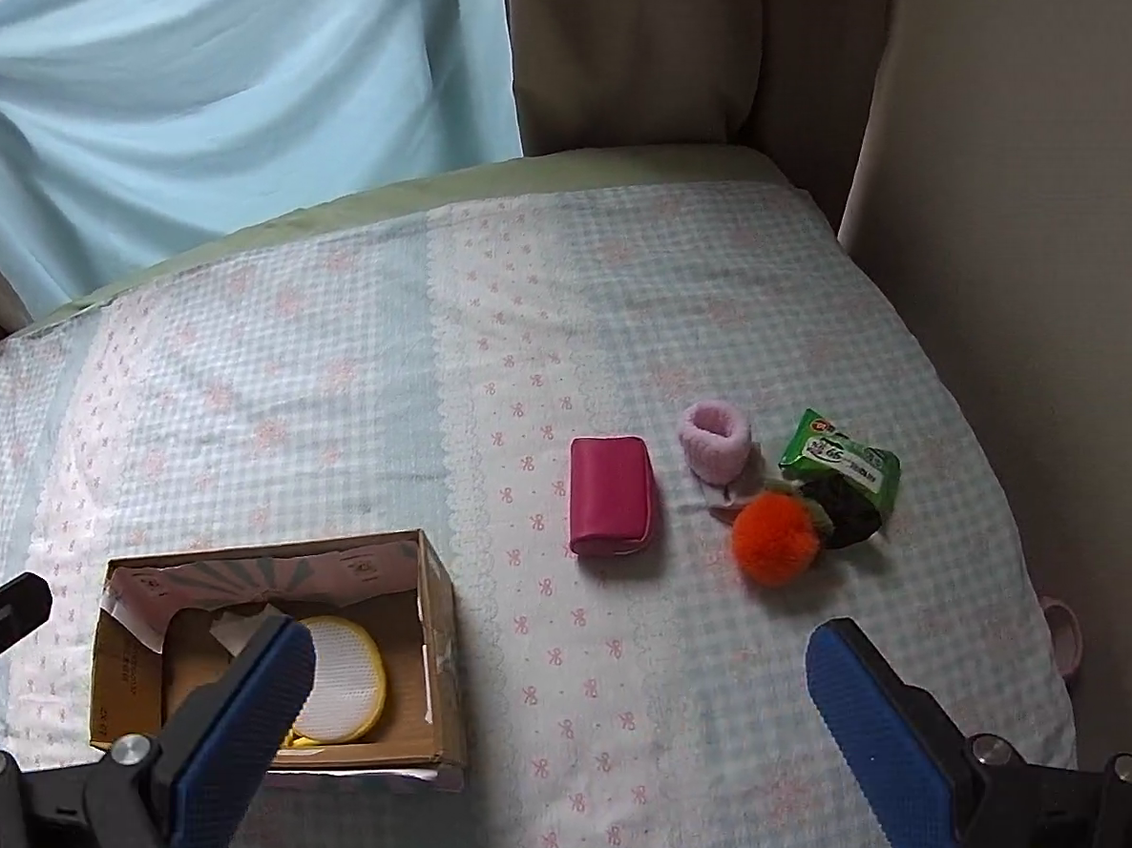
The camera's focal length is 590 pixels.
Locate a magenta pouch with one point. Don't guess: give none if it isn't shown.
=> (610, 495)
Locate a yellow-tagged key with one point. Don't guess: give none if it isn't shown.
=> none
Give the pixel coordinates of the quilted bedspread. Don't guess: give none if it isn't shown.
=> (384, 379)
